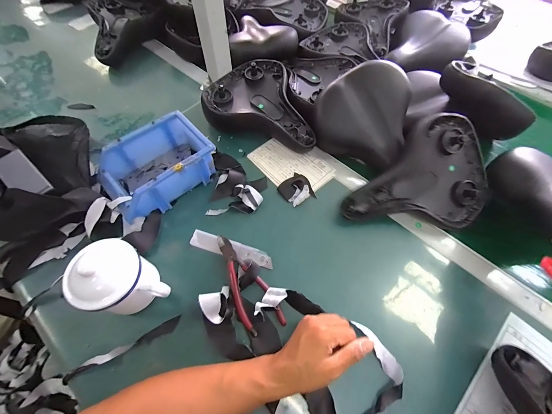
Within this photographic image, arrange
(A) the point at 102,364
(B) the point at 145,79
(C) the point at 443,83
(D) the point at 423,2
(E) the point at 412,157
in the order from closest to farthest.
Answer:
1. (A) the point at 102,364
2. (E) the point at 412,157
3. (C) the point at 443,83
4. (B) the point at 145,79
5. (D) the point at 423,2

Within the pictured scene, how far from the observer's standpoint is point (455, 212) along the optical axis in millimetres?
422

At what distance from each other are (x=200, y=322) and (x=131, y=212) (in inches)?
7.90

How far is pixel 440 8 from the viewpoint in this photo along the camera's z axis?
75.1 centimetres

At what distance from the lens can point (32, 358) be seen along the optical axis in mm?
639

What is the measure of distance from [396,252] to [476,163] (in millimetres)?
209

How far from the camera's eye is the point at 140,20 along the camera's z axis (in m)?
0.699

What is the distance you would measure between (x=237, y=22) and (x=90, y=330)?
0.812 m

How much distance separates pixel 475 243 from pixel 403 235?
5.19 inches

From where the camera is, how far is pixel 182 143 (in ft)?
1.639

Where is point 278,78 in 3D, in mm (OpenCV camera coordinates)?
(4, -270, 531)

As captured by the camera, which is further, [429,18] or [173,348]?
[429,18]

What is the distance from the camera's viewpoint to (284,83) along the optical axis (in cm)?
51.4

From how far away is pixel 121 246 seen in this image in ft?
1.018

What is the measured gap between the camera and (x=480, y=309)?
37.6cm

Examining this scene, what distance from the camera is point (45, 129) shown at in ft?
1.650

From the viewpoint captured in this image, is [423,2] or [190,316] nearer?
[190,316]

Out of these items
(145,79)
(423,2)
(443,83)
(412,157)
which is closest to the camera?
(412,157)

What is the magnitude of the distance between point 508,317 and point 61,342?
71.2cm

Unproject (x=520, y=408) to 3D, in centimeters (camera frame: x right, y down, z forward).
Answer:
(28.8, 23.8, 29.3)

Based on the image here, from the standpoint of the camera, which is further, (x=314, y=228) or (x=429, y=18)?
(x=429, y=18)

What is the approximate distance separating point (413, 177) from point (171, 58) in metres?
0.662

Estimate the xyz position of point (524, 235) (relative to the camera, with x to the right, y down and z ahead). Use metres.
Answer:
(0.381, 0.044, 0.385)
